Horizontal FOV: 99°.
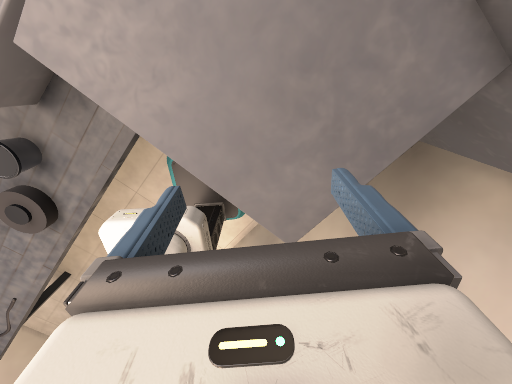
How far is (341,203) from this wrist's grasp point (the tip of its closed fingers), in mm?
60

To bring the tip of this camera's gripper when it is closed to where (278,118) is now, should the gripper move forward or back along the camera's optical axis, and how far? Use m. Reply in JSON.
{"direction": "forward", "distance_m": 0.150}

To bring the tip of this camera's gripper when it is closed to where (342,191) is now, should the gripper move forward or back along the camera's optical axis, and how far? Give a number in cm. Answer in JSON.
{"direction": "back", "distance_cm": 2.4}

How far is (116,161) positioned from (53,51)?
48.2 centimetres

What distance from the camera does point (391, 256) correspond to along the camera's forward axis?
66 millimetres

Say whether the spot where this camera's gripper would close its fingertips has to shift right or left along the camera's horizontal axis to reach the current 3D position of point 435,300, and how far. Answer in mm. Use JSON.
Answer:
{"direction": "right", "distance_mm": 43}

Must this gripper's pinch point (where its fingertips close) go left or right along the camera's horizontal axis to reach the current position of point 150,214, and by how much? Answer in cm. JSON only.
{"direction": "left", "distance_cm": 6.2}

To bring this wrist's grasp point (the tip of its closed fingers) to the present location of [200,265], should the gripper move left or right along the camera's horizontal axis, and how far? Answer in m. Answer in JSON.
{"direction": "left", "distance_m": 0.019}

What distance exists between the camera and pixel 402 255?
66mm

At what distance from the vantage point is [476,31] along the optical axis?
0.27 m

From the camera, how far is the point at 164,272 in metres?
0.07

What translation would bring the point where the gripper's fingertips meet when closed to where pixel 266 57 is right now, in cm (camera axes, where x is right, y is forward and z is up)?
(1.3, 11.7, 17.1)

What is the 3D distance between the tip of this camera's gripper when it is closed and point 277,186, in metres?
0.20

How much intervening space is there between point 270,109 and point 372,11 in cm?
16.1

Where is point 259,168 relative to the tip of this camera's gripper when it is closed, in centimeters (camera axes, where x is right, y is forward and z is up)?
(0.5, 18.3, 3.5)

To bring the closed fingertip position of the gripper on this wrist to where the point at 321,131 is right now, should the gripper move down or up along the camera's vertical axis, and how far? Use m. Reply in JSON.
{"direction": "up", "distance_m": 0.087}

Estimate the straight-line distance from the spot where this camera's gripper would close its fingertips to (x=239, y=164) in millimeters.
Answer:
188

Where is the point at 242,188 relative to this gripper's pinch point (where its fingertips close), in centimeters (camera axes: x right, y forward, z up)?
(-2.3, 19.9, 0.3)

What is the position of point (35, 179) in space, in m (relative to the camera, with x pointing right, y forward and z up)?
(-0.758, 0.749, 0.043)

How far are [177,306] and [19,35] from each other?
1.373 ft
